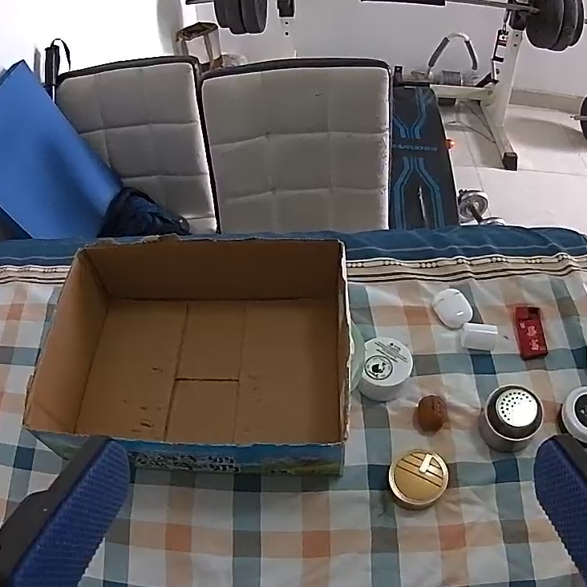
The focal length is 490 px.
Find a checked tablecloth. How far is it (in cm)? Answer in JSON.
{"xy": [296, 583], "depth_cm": 41.0}
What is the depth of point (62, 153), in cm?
90.2
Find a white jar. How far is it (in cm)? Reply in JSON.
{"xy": [386, 368], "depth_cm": 53.3}
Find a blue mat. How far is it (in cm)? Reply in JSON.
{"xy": [23, 166], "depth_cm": 80.3}
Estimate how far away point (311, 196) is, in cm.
103.5
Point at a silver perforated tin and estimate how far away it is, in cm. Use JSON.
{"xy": [512, 418], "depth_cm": 47.3}
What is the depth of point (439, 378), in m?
0.555
